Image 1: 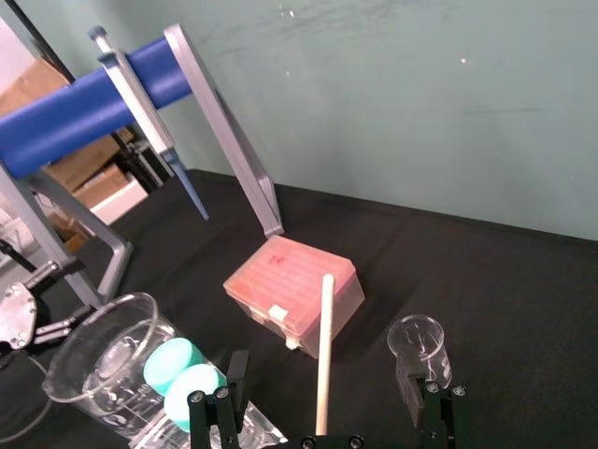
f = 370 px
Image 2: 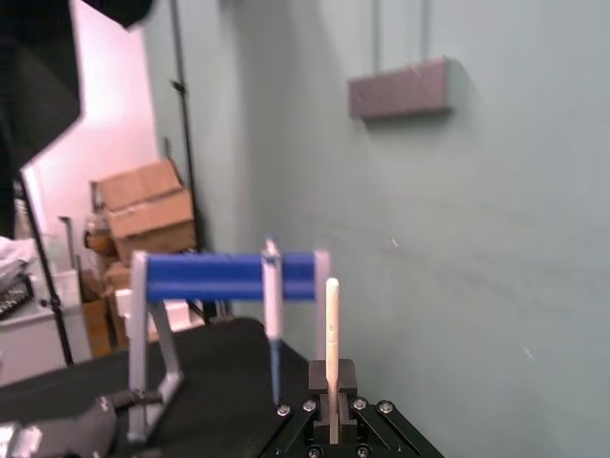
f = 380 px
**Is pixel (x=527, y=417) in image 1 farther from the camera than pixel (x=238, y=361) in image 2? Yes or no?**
no

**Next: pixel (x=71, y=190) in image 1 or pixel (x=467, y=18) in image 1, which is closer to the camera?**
pixel (x=467, y=18) in image 1

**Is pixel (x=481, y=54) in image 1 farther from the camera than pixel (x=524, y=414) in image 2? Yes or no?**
no

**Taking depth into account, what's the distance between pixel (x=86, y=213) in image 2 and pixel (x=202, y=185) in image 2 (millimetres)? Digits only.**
1108

